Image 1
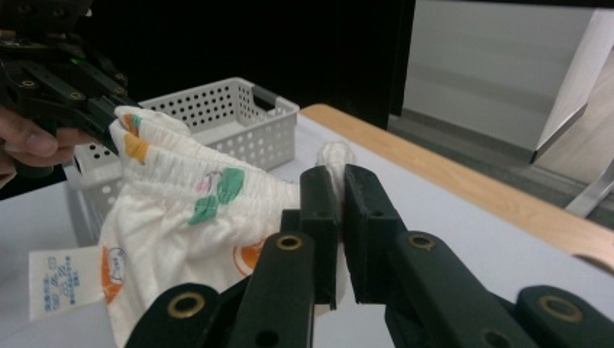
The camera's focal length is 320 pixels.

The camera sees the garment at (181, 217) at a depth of 134 mm.
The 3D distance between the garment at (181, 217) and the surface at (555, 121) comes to 1870 mm.
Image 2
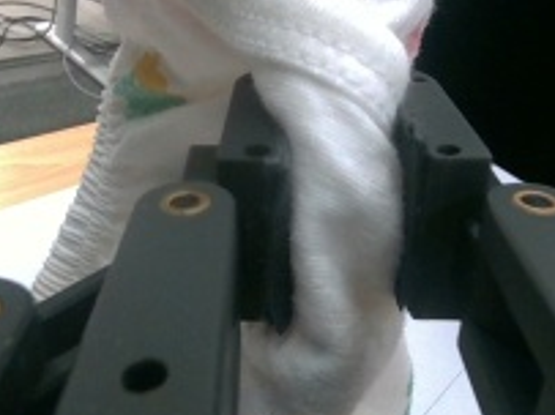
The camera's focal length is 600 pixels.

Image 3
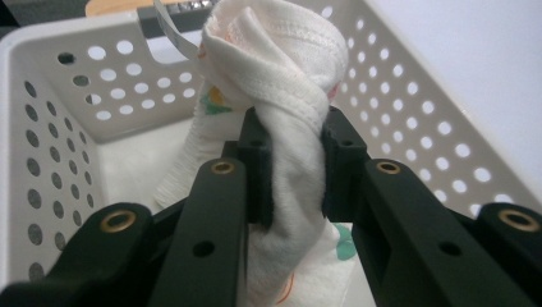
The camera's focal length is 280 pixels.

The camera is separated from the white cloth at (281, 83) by 94 mm.
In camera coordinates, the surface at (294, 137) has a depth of 92 mm.
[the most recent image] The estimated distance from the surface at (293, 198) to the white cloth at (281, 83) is 39 mm.
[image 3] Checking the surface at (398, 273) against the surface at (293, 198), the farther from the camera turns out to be the surface at (293, 198).
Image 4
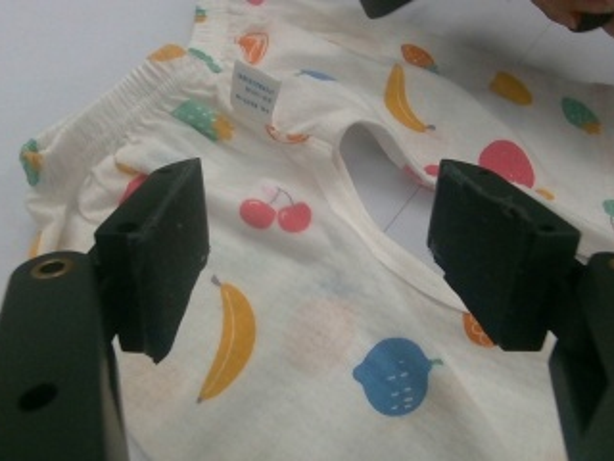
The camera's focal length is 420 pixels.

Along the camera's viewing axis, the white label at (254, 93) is 194 mm out.
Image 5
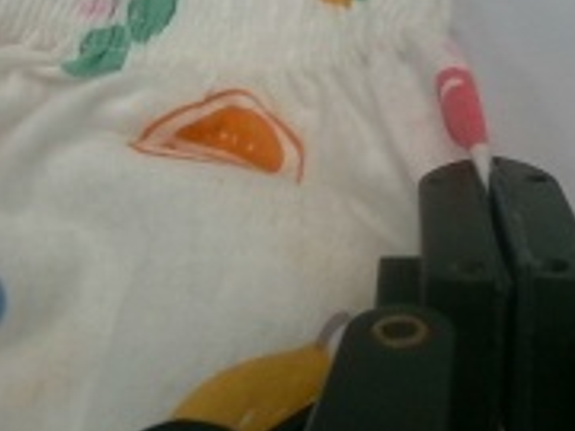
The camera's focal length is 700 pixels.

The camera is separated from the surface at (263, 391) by 94 mm.
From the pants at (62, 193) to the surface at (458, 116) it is 63 mm.
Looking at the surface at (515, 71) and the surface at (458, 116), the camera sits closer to the surface at (458, 116).
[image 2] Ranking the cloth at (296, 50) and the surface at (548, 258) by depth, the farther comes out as the cloth at (296, 50).
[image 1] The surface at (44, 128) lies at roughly 203 mm from the camera.
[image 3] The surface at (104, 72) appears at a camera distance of 163 mm.
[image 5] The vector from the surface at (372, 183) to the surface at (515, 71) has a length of 42 mm.
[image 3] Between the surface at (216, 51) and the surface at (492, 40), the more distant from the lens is the surface at (492, 40).
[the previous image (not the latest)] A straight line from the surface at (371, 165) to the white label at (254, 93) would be 72 mm long.
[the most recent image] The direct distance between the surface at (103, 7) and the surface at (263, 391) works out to 82 mm.
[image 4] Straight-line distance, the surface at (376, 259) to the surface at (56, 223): 141 mm.
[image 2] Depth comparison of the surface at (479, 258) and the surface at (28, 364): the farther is the surface at (479, 258).
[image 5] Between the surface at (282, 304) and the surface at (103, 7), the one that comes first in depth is the surface at (282, 304).
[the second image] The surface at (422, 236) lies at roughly 90 mm from the camera.
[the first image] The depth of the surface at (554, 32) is 1260 mm.
